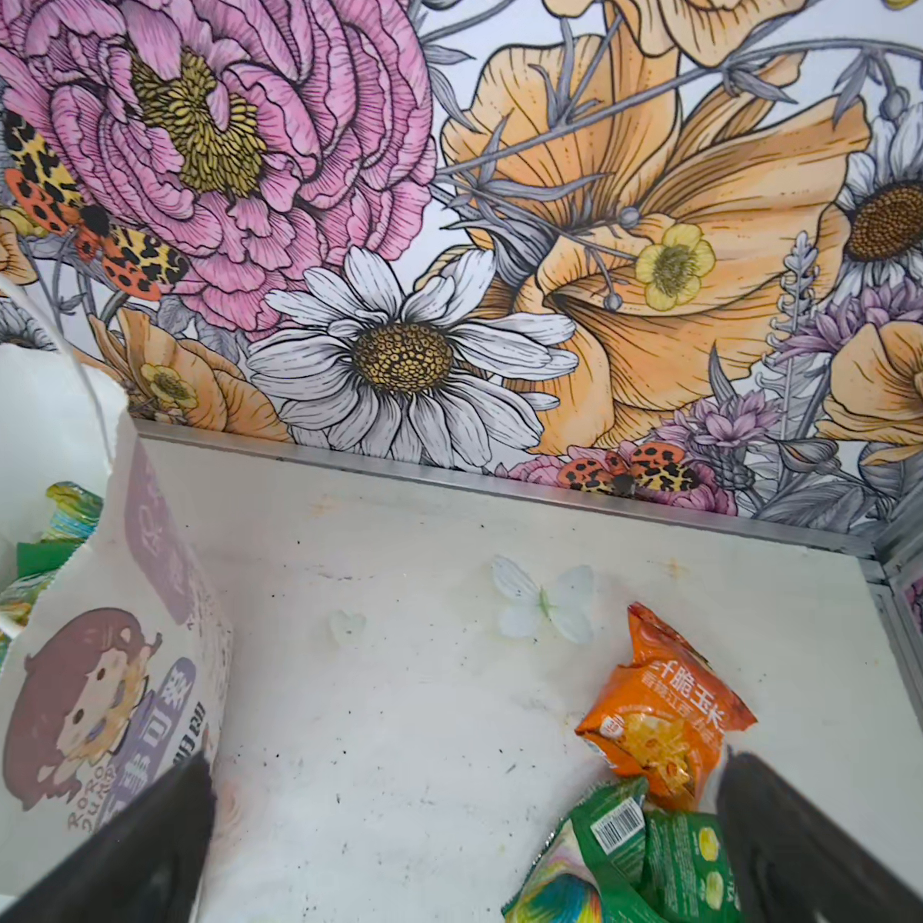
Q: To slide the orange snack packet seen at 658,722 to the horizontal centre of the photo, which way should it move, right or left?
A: left
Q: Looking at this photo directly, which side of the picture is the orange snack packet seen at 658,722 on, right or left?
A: right
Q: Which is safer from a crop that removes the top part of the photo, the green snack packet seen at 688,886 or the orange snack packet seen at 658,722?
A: the green snack packet
